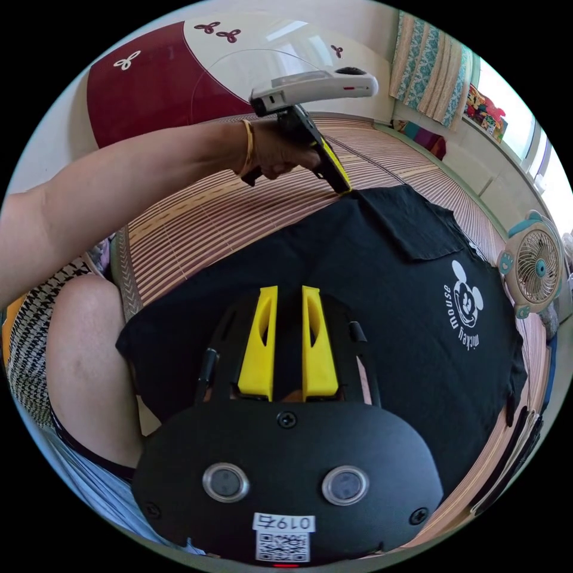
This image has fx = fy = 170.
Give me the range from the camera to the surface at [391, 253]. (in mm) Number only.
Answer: 277
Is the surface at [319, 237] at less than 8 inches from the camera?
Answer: No
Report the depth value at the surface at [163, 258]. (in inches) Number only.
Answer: 10.0
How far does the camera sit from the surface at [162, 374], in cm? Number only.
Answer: 16.4
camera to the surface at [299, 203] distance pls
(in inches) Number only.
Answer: 13.1
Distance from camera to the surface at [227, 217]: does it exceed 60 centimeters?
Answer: No
